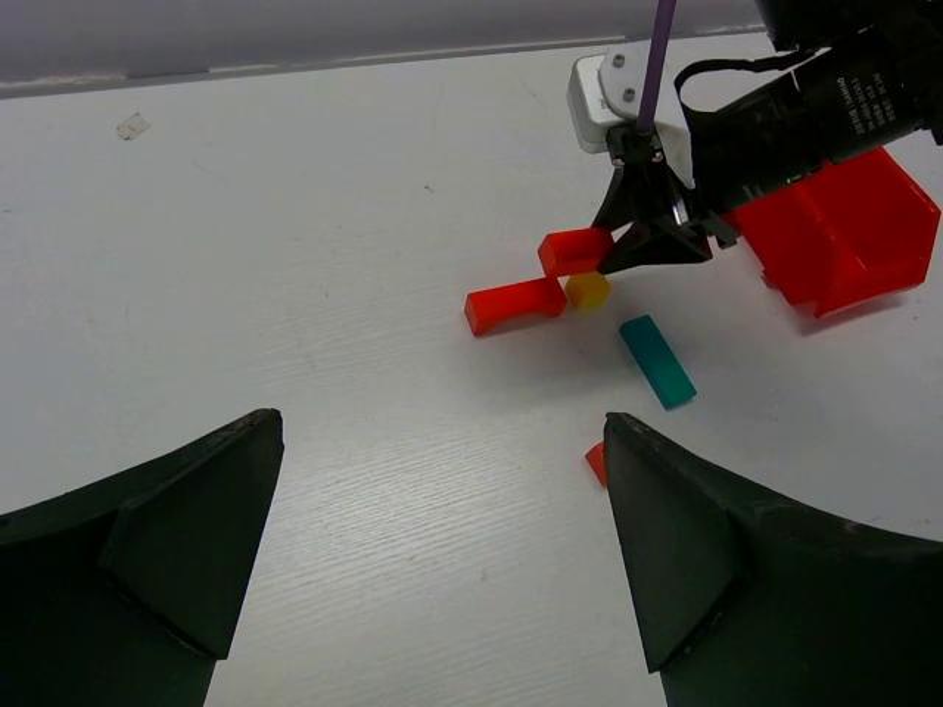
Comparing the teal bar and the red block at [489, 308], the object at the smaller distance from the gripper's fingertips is the red block.
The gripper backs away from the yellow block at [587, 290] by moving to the left.
